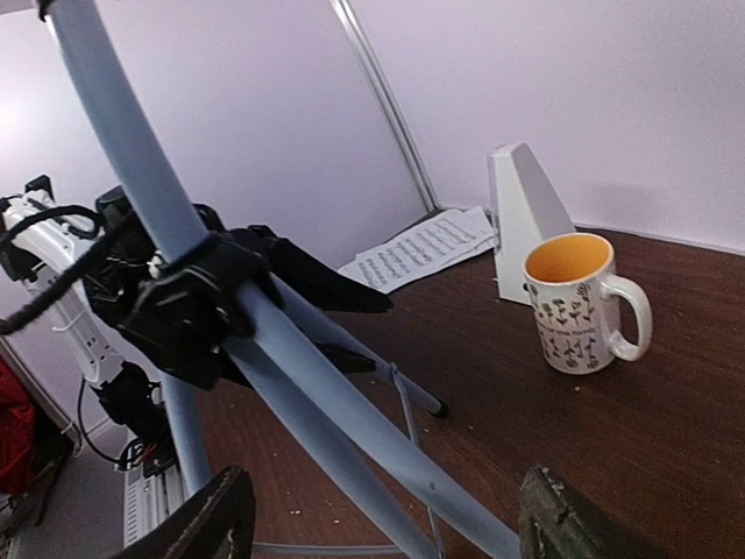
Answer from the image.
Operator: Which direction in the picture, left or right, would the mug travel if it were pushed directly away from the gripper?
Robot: right
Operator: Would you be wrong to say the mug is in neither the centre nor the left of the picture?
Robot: no
